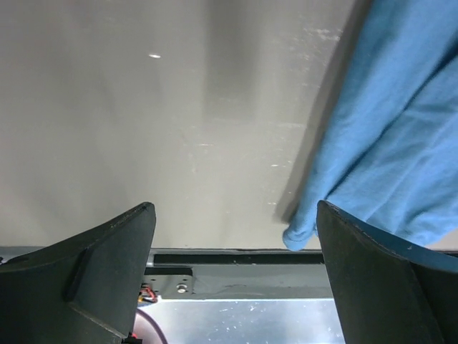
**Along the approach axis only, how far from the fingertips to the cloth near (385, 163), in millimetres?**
54 millimetres

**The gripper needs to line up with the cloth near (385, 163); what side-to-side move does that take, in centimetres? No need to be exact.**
Right by 11 centimetres

